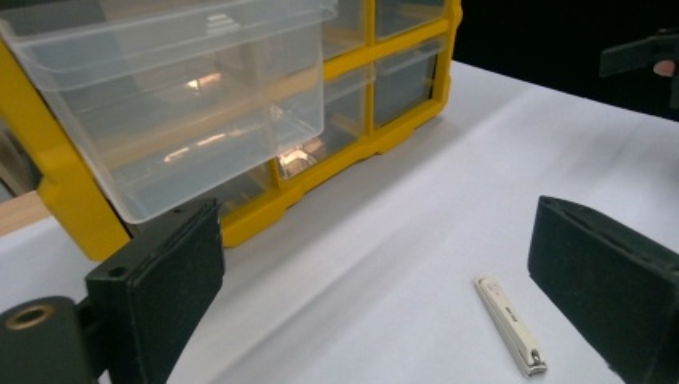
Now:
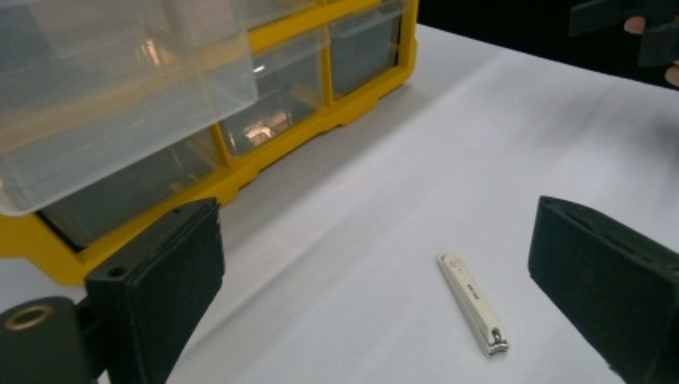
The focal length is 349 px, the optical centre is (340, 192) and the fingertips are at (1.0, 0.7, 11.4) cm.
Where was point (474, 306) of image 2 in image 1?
[513, 328]
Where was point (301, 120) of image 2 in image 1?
[343, 148]
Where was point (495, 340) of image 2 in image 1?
[534, 361]
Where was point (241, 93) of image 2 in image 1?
[309, 125]
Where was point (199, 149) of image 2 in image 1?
[252, 172]
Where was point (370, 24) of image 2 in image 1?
[410, 62]
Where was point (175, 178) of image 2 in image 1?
[229, 197]
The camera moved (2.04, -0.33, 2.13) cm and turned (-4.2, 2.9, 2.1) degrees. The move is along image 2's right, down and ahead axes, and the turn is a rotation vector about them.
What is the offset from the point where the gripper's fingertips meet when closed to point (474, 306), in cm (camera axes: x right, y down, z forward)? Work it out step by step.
Same point in image 1: (513, 328)
Lens distortion: small
Without the rotation = (513, 328) rotated by (4.2, -2.9, -2.1) degrees = (492, 291)
Parallax in x = 492 − 474 = 18 px
Pixels from centre = 492 − 340 = 152 px
Depth = (focal length × move right − pixels from centre × move ahead) / parallax = (349 × 2.04 − 152 × 2.13) / 18 = (711.96 − 323.76) / 18 = 388.2 / 18 = 21.6 cm
Right of the camera ≈ 8.4 cm
Down from the camera ≈ 7.2 cm
From the fingertips = (right, down, depth) − fingertips = (8.4, 7.2, 21.6) − (1.0, 0.7, 11.4) = (7.4, 6.5, 10.2) cm
Between the fingers? no
